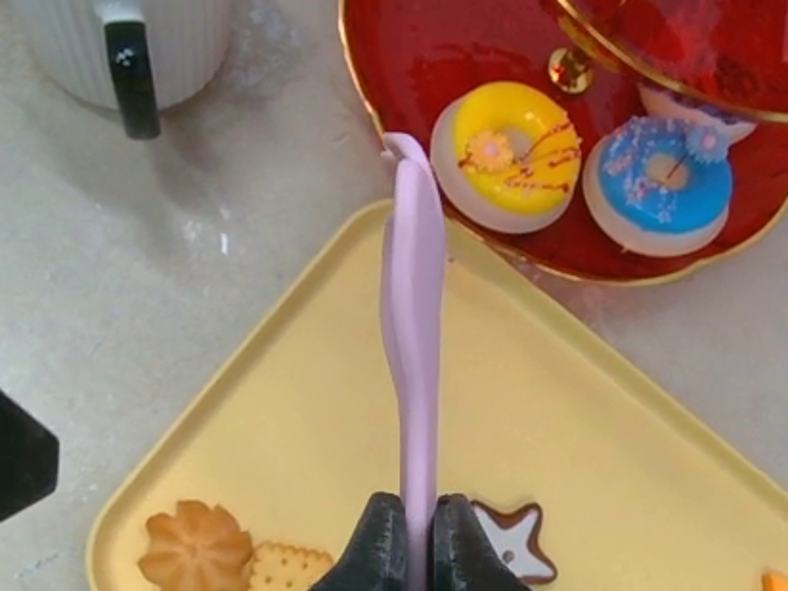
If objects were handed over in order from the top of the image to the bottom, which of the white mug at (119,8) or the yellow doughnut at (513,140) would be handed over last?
the yellow doughnut
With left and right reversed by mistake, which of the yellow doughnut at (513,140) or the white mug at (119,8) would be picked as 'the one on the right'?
the white mug
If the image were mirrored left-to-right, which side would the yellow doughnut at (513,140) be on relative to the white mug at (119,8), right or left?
left
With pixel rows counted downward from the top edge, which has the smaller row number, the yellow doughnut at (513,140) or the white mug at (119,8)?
the white mug
